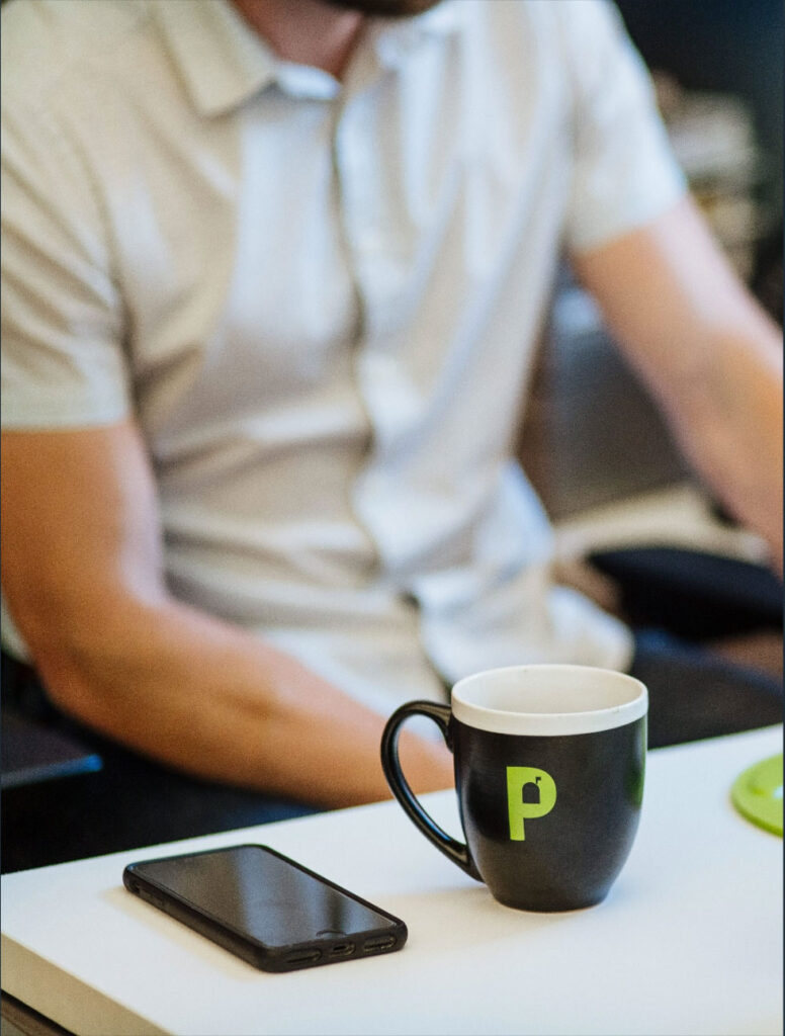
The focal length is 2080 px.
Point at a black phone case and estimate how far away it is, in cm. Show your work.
Location: (257, 947)
Endpoints: (124, 885), (402, 947)
Apparent size = √((402 − 124)² + (947 − 885)²) = 285 px
Actual size ≈ 12.9 cm
Depth = focal length × actual size / apparent size = 2080 × 12.9 / 285 = 94.1 cm
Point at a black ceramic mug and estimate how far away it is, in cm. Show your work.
Location: (536, 779)
Endpoints: (522, 665), (555, 910)
Apparent size = √((555 − 522)² + (910 − 665)²) = 247 px
Actual size ≈ 11.3 cm
Depth = focal length × actual size / apparent size = 2080 × 11.3 / 247 = 95.2 cm
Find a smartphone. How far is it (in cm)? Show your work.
Location: (265, 908)
Endpoints: (124, 870), (402, 943)
Apparent size = √((402 − 124)² + (943 − 870)²) = 287 px
Actual size ≈ 13.3 cm
Depth = focal length × actual size / apparent size = 2080 × 13.3 / 287 = 96.4 cm
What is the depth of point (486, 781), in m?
0.950
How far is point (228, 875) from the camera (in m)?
0.988
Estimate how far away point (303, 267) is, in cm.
135.3
